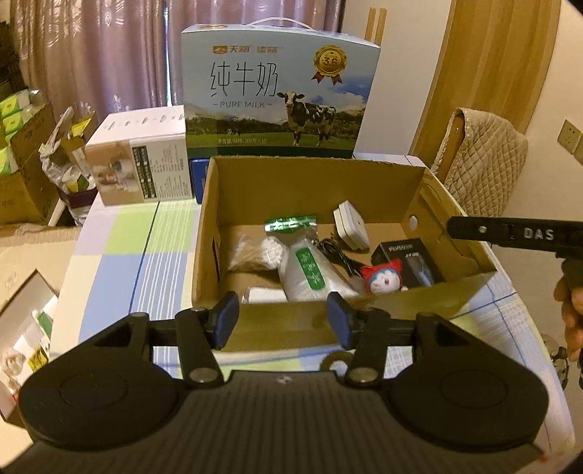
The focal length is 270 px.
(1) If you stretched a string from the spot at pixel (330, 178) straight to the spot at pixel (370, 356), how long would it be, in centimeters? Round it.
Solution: 33 cm
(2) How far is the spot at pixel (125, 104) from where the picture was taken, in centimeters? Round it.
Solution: 116 cm
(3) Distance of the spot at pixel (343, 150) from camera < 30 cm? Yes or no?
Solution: no
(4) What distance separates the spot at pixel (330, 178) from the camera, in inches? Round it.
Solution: 15 in
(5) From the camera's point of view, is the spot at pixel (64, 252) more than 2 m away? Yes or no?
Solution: no
